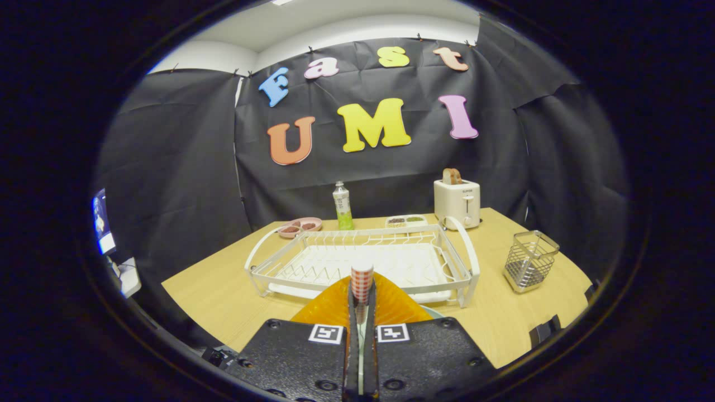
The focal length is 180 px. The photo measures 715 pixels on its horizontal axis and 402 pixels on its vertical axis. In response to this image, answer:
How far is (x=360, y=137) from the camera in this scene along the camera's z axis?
85.3 cm

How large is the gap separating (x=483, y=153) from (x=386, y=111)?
0.573m

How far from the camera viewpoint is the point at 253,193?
0.937m

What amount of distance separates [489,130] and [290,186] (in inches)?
45.89

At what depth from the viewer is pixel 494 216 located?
0.595 meters

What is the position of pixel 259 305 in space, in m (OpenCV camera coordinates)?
(-0.203, 0.224, 0.254)

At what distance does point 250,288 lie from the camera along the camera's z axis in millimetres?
311

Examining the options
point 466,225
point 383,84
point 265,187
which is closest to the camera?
point 466,225

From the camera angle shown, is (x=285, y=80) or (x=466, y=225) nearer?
(x=466, y=225)

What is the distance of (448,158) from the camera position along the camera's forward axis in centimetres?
80.5

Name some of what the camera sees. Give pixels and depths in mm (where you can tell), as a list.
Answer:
- spoon (362, 277)
- plate (432, 312)
- table (223, 296)
- boxy cream toaster (457, 201): 518 mm
- small white tray (406, 221): 689 mm
- basket (529, 261)

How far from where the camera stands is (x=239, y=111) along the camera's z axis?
0.819 m

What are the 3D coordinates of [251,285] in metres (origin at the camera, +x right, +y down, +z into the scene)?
(-0.270, 0.220, 0.330)

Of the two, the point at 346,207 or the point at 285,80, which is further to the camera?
the point at 285,80

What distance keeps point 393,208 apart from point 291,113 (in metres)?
0.849

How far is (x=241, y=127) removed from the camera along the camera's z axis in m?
0.847

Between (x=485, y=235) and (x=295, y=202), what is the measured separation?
2.968ft

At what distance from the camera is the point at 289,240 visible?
645 millimetres
